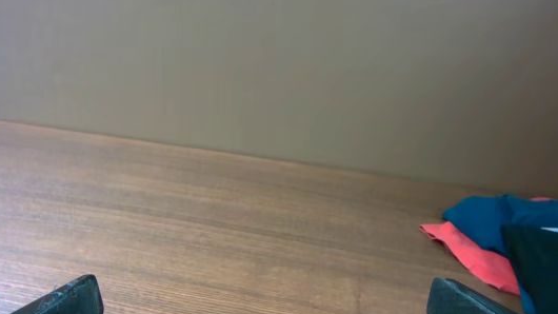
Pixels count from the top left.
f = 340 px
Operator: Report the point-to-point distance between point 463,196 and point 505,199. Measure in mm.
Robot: 120 mm.
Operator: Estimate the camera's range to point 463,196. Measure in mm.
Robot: 566 mm.
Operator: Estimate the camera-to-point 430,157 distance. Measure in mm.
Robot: 579 mm.
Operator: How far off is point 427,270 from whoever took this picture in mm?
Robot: 389 mm.
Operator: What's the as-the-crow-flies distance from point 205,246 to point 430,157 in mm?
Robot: 402 mm.
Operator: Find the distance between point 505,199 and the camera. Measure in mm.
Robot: 446 mm.
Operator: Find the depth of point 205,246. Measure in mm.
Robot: 383 mm.
